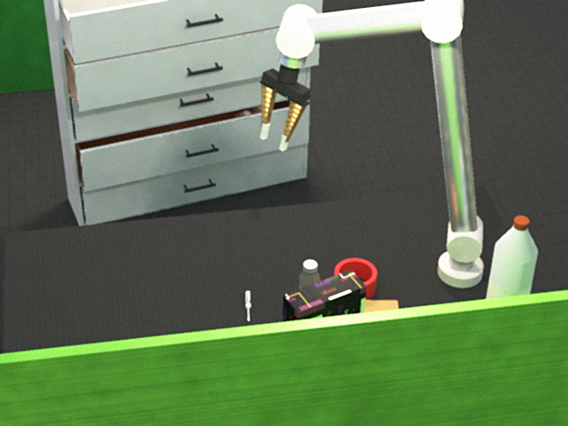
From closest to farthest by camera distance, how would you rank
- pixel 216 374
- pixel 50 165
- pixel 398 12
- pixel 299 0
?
pixel 216 374, pixel 398 12, pixel 299 0, pixel 50 165

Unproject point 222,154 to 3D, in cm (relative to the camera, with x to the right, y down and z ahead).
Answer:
(-19.9, -18.7, 382.9)

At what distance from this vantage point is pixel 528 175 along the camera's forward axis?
13.523 ft

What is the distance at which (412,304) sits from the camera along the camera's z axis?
8.724ft

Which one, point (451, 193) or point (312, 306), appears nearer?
point (312, 306)

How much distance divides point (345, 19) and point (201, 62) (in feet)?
3.925

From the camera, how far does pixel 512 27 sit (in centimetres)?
491.3

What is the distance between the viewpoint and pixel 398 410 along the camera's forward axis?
202.9cm

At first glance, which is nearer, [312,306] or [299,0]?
[312,306]

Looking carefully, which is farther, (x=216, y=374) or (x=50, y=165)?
(x=50, y=165)

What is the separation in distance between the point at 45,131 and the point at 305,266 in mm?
1987

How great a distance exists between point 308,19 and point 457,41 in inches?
12.05

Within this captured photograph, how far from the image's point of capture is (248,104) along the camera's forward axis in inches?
149.41

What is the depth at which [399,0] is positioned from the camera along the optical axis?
16.644ft

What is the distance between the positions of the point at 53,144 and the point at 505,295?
2.199 m

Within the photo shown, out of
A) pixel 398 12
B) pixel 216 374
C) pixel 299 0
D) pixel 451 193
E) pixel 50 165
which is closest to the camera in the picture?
pixel 216 374

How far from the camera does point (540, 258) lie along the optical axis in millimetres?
3779

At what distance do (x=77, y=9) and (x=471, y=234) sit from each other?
1.448 metres

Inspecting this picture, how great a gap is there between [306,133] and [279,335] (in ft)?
6.869

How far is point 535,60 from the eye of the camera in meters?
4.710

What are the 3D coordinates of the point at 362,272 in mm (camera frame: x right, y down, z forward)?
(180, 137, 2715)

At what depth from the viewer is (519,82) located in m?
4.586

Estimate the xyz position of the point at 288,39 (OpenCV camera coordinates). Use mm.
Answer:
(10, -353, 2416)
